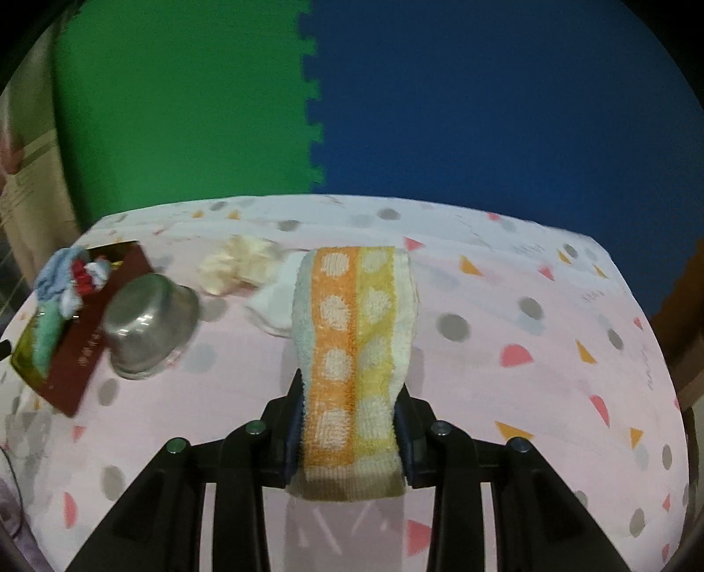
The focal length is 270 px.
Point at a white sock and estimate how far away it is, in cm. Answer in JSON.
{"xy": [275, 306], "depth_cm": 21.8}
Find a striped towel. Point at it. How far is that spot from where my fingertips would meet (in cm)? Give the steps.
Where the fingertips would meet: at (350, 378), depth ≈ 12.9 cm
Striped towel: at (354, 339), depth ≈ 10.5 cm
Ahead = object depth - fingertip depth = 10.5 - 12.9 = -2.4 cm
Right of the fingertips ≈ 0.2 cm
Down from the fingertips ≈ -2.3 cm
Total distance = sqrt(ahead^2 + right^2 + down^2) = sqrt((-2.4)^2 + 0.2^2 + (-2.3)^2) = 3.3 cm
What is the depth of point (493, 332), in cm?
22.2
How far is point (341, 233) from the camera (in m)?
0.331
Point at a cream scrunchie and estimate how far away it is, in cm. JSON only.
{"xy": [240, 266], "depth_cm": 24.8}
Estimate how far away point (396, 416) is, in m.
0.086
